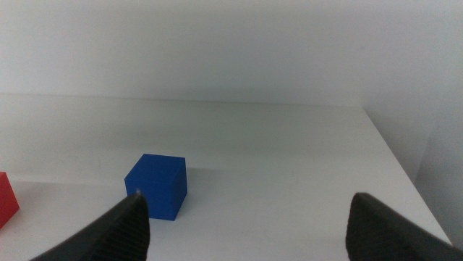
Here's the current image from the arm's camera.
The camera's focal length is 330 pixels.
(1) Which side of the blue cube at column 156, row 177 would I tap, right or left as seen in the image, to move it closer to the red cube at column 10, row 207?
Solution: right
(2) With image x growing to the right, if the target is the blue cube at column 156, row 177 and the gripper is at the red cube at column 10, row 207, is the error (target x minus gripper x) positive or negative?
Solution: positive
